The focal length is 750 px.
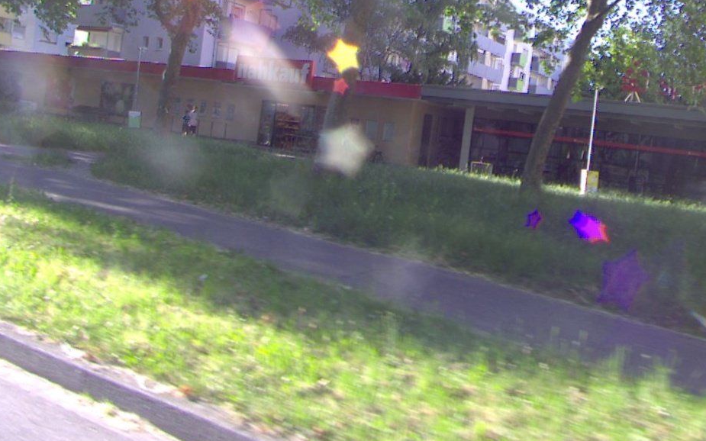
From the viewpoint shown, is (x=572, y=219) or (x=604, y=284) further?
(x=572, y=219)

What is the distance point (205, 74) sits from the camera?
4074 cm

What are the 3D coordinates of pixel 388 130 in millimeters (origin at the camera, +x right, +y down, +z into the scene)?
(1755, -4263, 36638)

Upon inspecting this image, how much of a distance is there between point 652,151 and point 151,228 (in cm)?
2545

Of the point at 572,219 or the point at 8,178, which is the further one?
the point at 8,178

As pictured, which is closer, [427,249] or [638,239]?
[427,249]

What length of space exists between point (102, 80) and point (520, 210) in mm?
41401

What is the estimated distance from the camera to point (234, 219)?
1090 centimetres

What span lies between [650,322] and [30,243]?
5842 mm

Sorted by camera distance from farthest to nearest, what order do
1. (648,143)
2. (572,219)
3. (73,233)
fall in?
(648,143)
(572,219)
(73,233)

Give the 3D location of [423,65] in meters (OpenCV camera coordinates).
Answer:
(4.60, -9.65, 48.02)

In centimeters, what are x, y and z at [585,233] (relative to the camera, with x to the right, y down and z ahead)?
(339, 19, 1077)

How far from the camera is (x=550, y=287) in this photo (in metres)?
8.00

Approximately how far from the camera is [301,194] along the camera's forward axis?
12418mm

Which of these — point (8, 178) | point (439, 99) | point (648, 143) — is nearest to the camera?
point (8, 178)

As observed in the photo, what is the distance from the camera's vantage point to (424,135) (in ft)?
123

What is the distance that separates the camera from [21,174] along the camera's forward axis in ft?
44.4

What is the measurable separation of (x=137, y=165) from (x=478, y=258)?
845 cm

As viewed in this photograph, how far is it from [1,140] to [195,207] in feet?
35.4

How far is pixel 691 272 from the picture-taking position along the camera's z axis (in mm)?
8487

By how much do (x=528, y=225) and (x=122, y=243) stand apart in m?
6.06

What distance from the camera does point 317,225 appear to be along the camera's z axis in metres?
10.7

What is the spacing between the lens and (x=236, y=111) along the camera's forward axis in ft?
139
